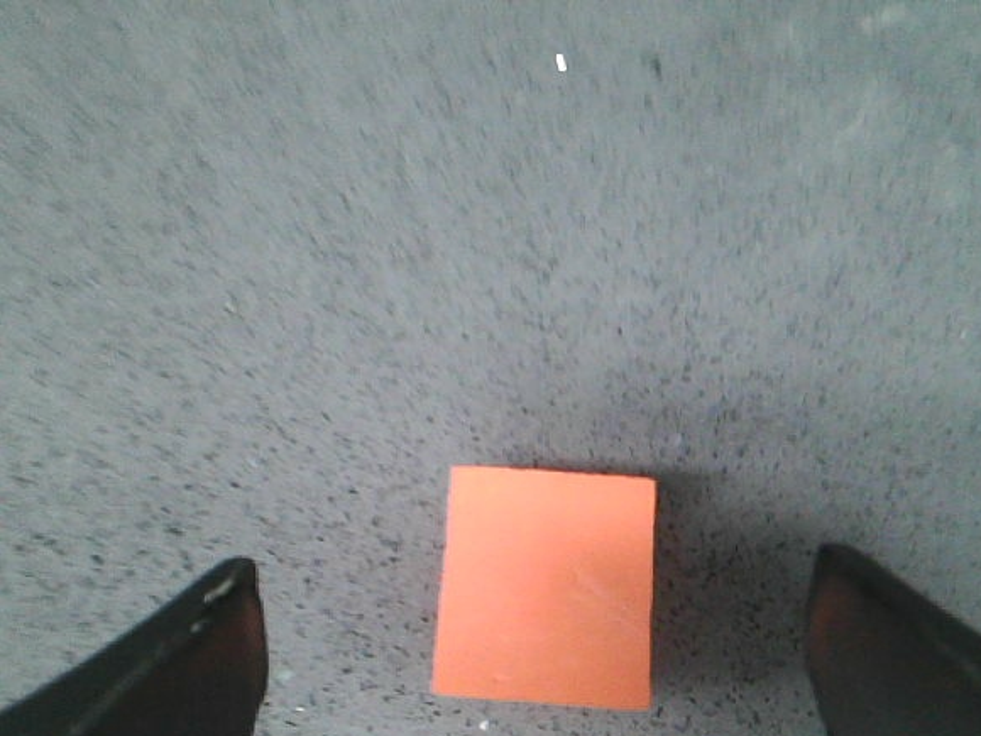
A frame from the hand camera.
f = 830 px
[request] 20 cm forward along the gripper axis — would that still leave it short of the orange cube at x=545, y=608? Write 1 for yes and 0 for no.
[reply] 0
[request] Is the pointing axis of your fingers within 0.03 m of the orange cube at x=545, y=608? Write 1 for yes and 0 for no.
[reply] 0
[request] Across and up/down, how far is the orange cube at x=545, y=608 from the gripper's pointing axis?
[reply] 0.1 cm left / 6.6 cm down
